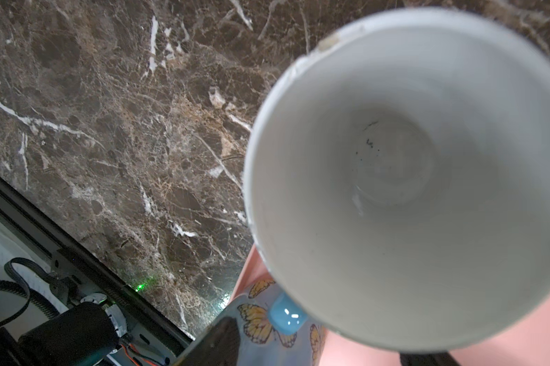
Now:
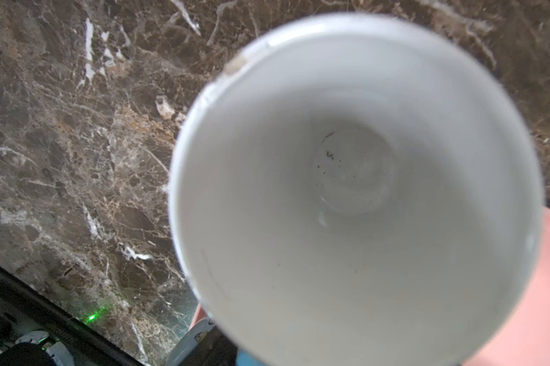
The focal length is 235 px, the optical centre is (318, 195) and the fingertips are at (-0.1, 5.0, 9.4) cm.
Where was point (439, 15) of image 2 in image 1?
[492, 6]
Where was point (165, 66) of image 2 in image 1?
[218, 59]
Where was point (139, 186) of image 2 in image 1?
[190, 169]
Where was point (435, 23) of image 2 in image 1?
[487, 15]
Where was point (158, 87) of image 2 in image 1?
[211, 78]
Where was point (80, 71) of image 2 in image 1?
[144, 63]
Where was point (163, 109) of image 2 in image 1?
[215, 98]
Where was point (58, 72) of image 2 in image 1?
[126, 64]
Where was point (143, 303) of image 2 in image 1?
[187, 277]
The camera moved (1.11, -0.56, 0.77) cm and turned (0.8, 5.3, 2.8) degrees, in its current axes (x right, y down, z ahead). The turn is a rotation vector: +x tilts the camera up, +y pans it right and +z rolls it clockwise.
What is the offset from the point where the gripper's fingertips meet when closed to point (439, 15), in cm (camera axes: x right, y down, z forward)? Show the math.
Match in image 1: (492, 6)
Lens distortion: small, but non-square pixels can throw off triangulation
Depth by eye ~ 12.9 cm
Right of the camera ~ 6.7 cm
Down from the camera ~ -9.3 cm
Offset = (right, down, depth) - fingertips = (6.7, -9.3, 12.9) - (-0.1, 5.0, 9.4) = (6.8, -14.3, 3.5) cm
Would the fingertips close on that exact spot? no
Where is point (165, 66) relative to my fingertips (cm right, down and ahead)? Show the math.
Match in image 1: (218, 59)
Lens distortion: small, but non-square pixels can throw off triangulation
Depth by eye ~ 16.6 cm
Right of the camera ~ -10.9 cm
Down from the camera ~ -8.6 cm
Offset = (right, down, depth) - fingertips = (-10.9, -8.6, 16.6) - (-0.1, 5.0, 9.4) = (-10.8, -13.6, 7.2) cm
Would the fingertips close on that exact spot? no
